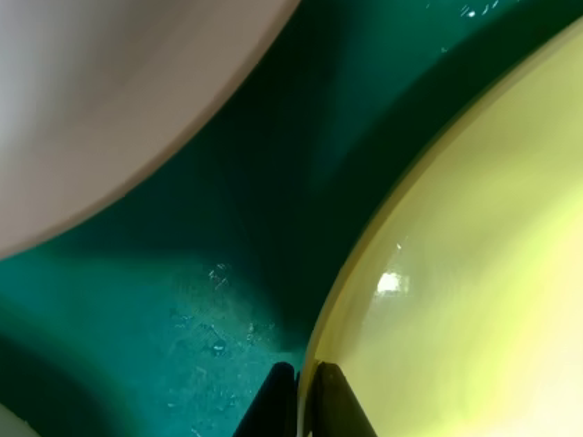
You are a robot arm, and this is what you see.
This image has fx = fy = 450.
The spot at pixel column 236, row 53 is at a depth of 70 millimeters.
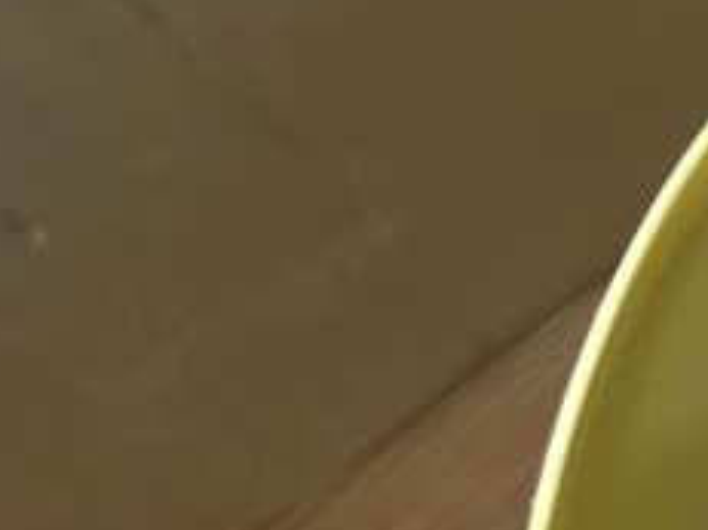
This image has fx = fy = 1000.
The spot at pixel column 252, row 173 is at a depth of 433 millimeters.
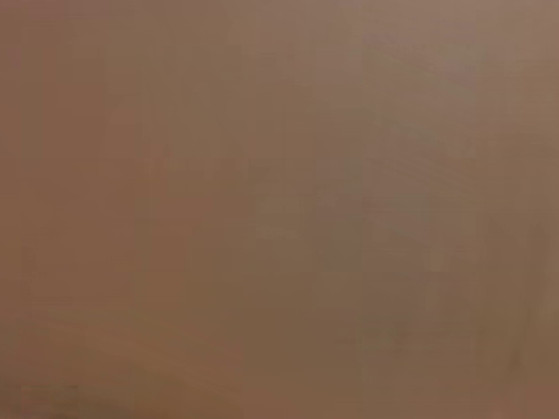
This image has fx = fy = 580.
The spot at pixel column 54, row 194 is at a depth of 635 millimeters.
